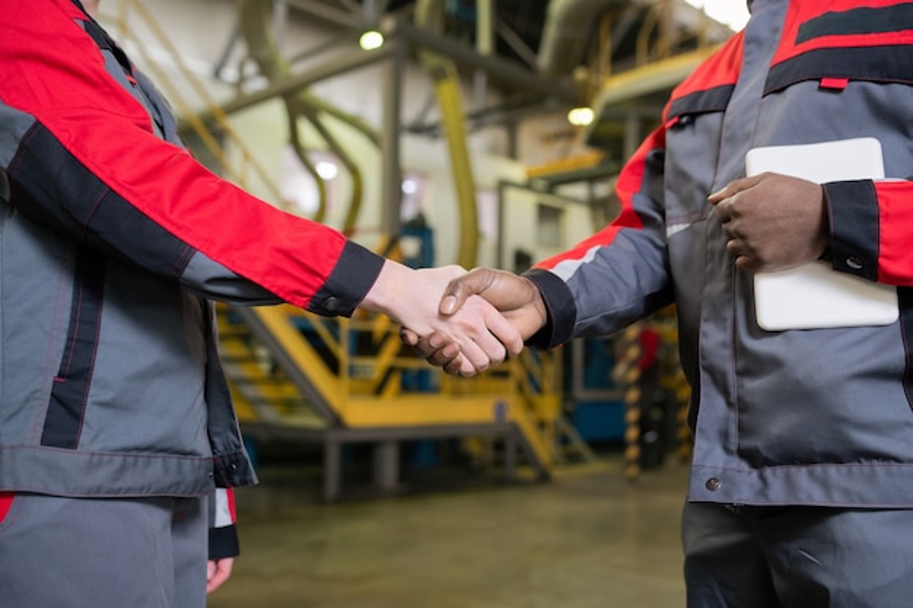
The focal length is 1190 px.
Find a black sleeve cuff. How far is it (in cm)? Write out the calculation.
Position in the image: (853, 226)
Opposite edges: (848, 181), (859, 276)
Size in the image = √((859 - 848)² + (276 - 181)²) = 96 px
Real size ≈ 12.1 cm
Depth = focal length × real size / size in the image = 1190 × 12.1 / 96 = 150.0 cm
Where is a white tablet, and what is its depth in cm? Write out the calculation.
Position in the image: (818, 279)
Opposite edges: (820, 143), (821, 327)
Size in the image = √((821 - 820)² + (327 - 143)²) = 184 px
Real size ≈ 24.0 cm
Depth = focal length × real size / size in the image = 1190 × 24.0 / 184 = 155.2 cm
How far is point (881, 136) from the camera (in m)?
1.557
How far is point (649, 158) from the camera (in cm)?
194.7
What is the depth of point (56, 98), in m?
1.580
